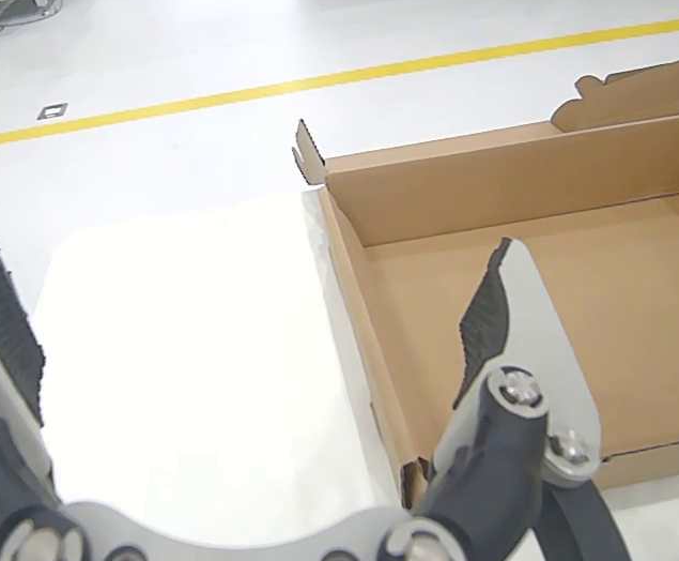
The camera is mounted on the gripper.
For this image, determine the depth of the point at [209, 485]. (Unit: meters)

0.301 m

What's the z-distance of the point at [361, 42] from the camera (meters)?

2.232 m

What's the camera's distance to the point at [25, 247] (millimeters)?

1436 mm

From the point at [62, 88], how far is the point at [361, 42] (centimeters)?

141.1 cm

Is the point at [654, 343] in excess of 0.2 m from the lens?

yes

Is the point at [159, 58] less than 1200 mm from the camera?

no

